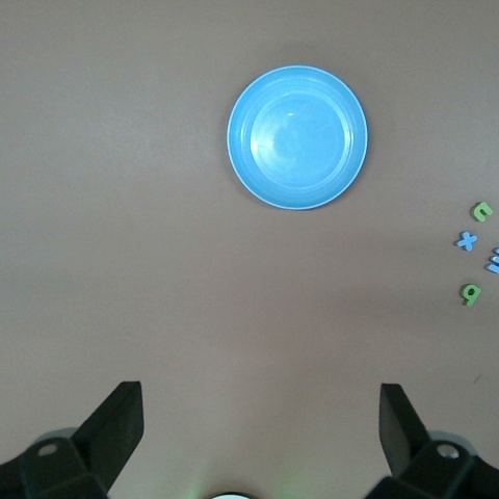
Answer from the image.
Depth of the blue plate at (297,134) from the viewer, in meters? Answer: Roughly 0.589 meters from the viewpoint.
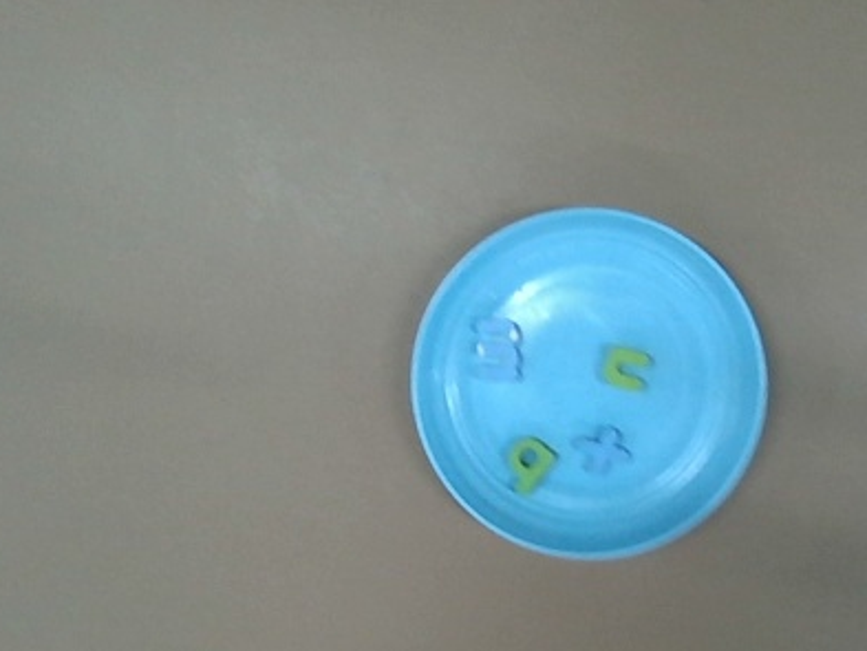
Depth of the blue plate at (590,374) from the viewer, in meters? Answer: Roughly 0.505 meters from the viewpoint.
